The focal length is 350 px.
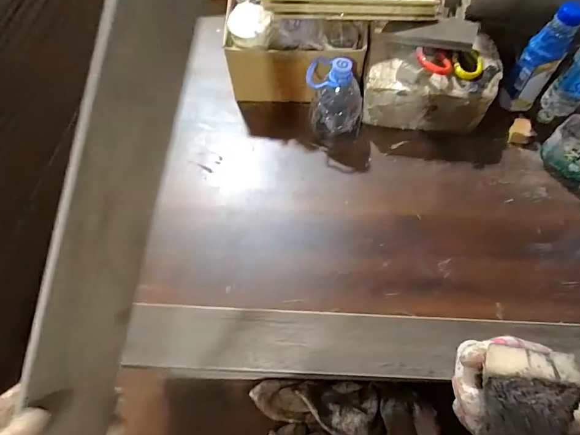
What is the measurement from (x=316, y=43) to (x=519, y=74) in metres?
0.367

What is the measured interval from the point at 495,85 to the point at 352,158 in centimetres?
26.8

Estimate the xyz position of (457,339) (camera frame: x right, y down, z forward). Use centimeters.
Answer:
(17.6, 12.9, 35.8)

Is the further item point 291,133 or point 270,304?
point 291,133

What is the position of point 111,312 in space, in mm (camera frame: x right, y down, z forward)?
(-143, 77, 294)

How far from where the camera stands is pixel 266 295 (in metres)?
0.564

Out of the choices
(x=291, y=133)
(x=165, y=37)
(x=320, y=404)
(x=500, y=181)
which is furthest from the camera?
(x=291, y=133)

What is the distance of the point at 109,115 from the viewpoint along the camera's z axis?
0.870 feet

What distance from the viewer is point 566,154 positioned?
0.570 metres

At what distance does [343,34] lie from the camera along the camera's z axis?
0.602 metres

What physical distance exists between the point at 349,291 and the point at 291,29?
1.419ft

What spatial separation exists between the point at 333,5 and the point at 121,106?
436 mm

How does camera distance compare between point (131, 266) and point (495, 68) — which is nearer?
point (131, 266)

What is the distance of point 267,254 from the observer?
1.924 ft

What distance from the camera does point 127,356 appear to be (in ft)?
1.174

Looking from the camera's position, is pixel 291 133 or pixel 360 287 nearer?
pixel 360 287

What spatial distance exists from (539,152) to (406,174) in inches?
9.91

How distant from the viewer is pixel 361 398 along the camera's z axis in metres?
0.445

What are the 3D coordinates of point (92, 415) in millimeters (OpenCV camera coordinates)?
(-158, 160, 294)

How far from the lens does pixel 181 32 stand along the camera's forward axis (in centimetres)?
29.3

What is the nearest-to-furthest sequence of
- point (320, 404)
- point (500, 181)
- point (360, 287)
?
point (320, 404), point (360, 287), point (500, 181)

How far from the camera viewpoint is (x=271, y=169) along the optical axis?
64.6cm

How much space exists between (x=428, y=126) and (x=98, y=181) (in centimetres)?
57.8
